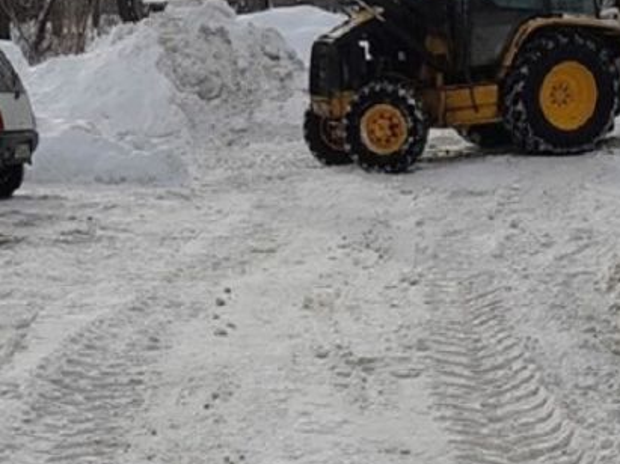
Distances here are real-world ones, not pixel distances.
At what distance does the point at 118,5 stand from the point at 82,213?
23.1 metres

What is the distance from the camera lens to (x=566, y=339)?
24.3ft

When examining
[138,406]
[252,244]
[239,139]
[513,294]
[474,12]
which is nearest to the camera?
[138,406]

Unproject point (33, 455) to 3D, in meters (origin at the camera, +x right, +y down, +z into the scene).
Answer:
(-1.26, 1.02, 5.57)

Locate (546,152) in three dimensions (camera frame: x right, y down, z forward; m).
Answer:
(2.80, -0.95, 14.86)

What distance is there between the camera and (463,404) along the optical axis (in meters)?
6.29

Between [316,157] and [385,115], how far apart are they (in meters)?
1.73

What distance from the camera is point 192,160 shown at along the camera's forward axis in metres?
17.5

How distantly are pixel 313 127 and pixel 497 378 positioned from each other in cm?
948

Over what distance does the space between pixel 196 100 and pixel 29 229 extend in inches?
364

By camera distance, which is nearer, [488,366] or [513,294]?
[488,366]

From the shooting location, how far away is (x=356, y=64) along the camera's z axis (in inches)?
599

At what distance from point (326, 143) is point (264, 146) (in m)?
2.71

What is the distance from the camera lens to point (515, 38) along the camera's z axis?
14.8 m

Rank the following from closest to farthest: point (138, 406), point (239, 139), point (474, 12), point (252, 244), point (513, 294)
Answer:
1. point (138, 406)
2. point (513, 294)
3. point (252, 244)
4. point (474, 12)
5. point (239, 139)

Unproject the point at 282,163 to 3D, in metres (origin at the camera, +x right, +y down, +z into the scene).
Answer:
(-0.37, -0.92, 16.50)

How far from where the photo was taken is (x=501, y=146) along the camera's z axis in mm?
16333

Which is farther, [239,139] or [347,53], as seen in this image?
[239,139]

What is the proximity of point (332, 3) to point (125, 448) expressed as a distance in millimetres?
53588

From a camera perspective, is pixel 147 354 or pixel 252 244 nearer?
pixel 147 354

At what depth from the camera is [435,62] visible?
1528 cm

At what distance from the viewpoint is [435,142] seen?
1779 centimetres

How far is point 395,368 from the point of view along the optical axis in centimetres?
689
